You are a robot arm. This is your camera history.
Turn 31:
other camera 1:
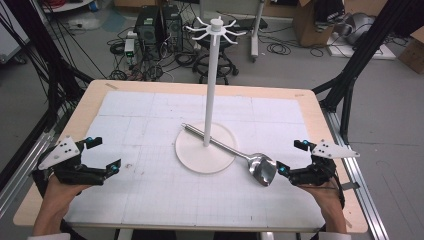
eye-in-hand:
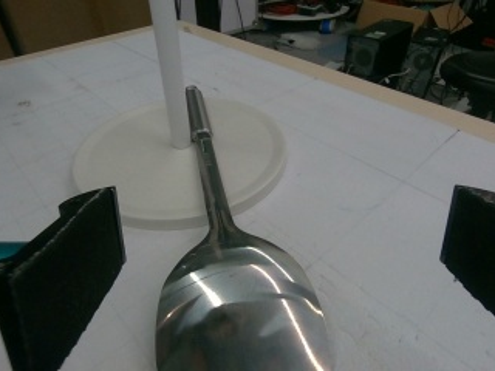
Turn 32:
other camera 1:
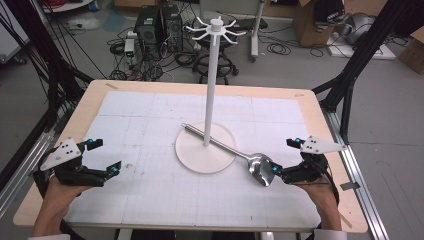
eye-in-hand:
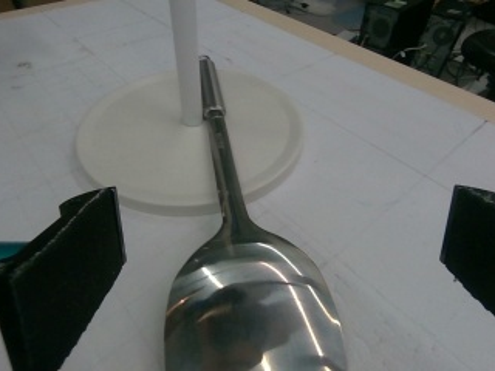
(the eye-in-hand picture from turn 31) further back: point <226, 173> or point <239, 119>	Point <239, 119>.
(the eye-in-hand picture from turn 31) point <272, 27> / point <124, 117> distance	288 cm.
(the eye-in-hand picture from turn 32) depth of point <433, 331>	20 cm.
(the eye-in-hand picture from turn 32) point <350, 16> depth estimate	244 cm.
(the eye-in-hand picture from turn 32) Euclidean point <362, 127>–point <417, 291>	18 cm.
